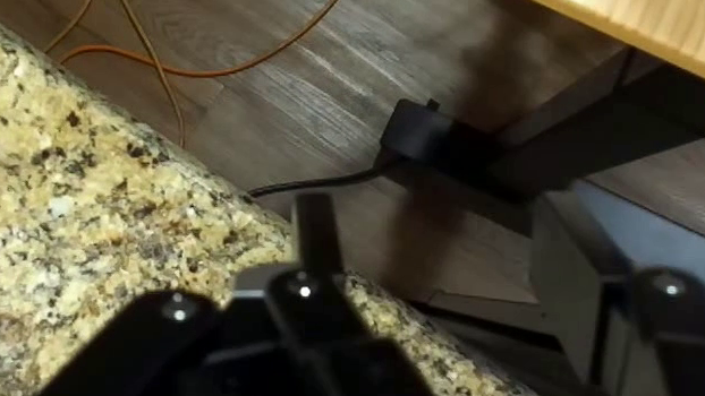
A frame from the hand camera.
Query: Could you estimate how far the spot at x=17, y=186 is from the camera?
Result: 0.413 metres
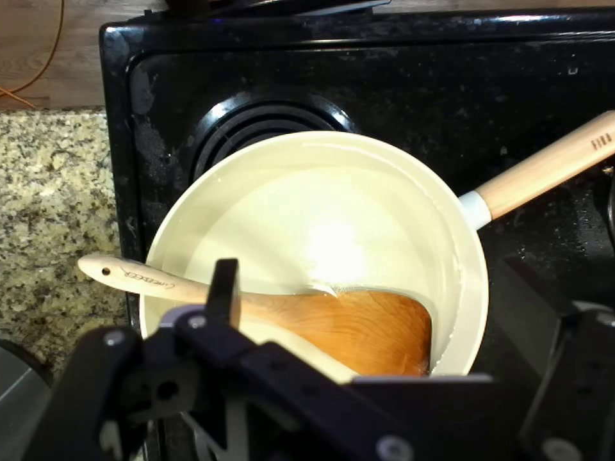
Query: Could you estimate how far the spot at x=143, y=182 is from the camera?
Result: 0.415 metres
